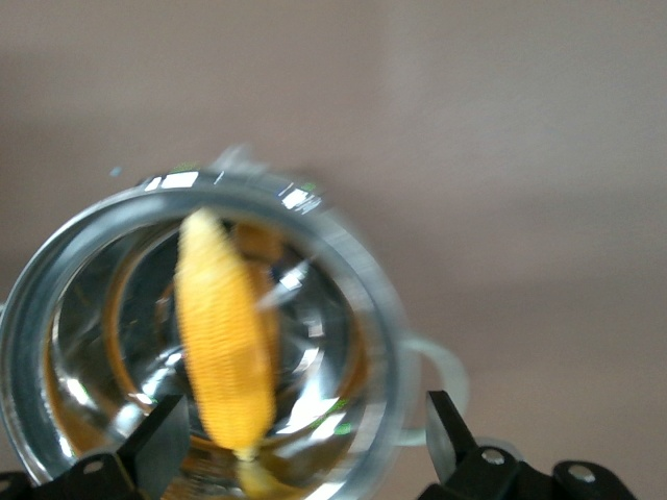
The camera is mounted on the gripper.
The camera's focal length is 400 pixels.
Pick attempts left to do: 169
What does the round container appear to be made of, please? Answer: Shiny metal
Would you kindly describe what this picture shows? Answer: A slightly blurry view from above shows a yellow ear of corn in a shiny metal pot on a plain brownish surface, with black gripper jaws at the bottom edge.
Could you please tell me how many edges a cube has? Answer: 12 edges
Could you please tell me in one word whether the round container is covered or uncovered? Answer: Uncovered
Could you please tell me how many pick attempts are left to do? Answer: 169 pick attempts
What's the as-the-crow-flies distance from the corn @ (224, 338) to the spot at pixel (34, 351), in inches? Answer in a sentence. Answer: The actual distance between the corn @ (224, 338) and the spot at pixel (34, 351) is close to 4.9 inches.
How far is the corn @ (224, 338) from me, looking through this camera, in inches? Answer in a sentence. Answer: In camera coordinates, the corn @ (224, 338) has a depth of 9.0 inches.
